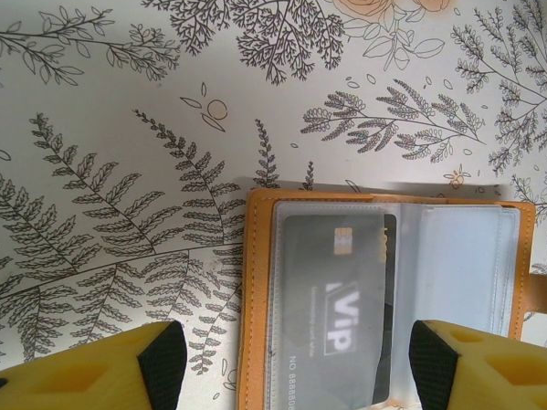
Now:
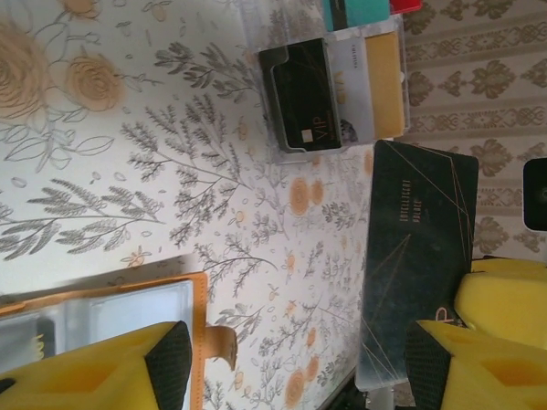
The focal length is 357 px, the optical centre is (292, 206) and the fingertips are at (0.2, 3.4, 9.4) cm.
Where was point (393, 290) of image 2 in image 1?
out of view
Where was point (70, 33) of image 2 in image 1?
out of view
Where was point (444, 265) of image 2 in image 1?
out of view
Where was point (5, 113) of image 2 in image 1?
[365, 11]
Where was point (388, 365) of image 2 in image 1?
out of view
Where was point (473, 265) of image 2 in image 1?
out of view
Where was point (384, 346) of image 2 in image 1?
out of view
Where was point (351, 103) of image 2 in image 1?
out of view
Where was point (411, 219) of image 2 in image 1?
out of view
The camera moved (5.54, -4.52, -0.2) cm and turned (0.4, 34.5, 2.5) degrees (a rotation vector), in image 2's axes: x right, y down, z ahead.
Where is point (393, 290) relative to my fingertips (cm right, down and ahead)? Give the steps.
In image 1: out of view, so can't triangulate
Depth by eye: about 12.5 cm
Right of the camera = (x - centre x) * depth / focal length = (393 - 292) * 12.5 / 357 = 3.5 cm
Down from the camera = (y - centre y) * depth / focal length = (290 - 206) * 12.5 / 357 = 2.9 cm
From the fingertips = (right, down, depth) - fingertips = (3.5, 2.9, 12.5) - (0.2, 3.4, 9.4) = (3.3, -0.5, 3.1) cm
Between the fingers? no
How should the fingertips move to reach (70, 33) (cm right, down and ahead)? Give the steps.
In image 1: out of view, so can't triangulate
Depth by eye: about 16.9 cm
Right of the camera: about -10.7 cm
Down from the camera: about -8.3 cm
From the fingertips = (right, down, depth) - fingertips = (-10.7, -8.3, 16.9) - (0.2, 3.4, 9.4) = (-10.9, -11.7, 7.5) cm
Between the fingers? no
